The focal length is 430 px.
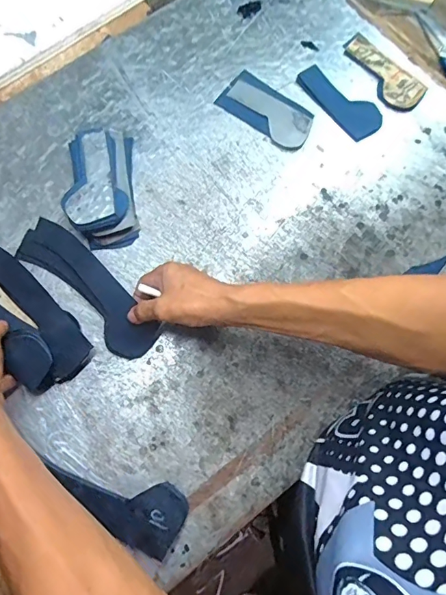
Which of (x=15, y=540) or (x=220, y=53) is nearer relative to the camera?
(x=15, y=540)

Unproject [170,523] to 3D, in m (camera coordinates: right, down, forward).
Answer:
(-0.055, 0.238, 0.452)

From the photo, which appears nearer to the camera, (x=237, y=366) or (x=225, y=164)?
(x=237, y=366)

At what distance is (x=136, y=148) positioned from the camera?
0.58 metres

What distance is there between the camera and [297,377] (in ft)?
1.67

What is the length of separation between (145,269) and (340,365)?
0.27 metres

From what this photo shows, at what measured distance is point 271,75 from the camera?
0.62 metres

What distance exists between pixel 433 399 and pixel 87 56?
0.63m

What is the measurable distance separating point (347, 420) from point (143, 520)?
23.6 centimetres

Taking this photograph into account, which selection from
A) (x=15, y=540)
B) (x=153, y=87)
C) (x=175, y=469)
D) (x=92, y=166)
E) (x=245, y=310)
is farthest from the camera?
(x=153, y=87)

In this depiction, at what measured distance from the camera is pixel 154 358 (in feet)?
1.69

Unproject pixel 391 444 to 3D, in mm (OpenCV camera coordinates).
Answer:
(136, 118, 347)

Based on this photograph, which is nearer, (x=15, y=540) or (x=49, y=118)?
(x=15, y=540)

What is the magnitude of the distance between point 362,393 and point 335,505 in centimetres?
19.0

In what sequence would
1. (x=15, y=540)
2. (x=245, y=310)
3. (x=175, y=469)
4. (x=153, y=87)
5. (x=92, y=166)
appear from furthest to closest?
(x=153, y=87)
(x=92, y=166)
(x=175, y=469)
(x=245, y=310)
(x=15, y=540)

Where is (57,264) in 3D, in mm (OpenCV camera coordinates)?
(-206, -41, 534)

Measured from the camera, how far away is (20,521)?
0.31 m

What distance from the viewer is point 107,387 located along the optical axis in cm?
50.7

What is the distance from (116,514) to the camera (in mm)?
448

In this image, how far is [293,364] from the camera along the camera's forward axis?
1.682 feet

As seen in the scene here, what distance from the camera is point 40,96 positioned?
0.61 m

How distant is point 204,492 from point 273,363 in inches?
6.44

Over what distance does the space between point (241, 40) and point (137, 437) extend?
1.874 ft
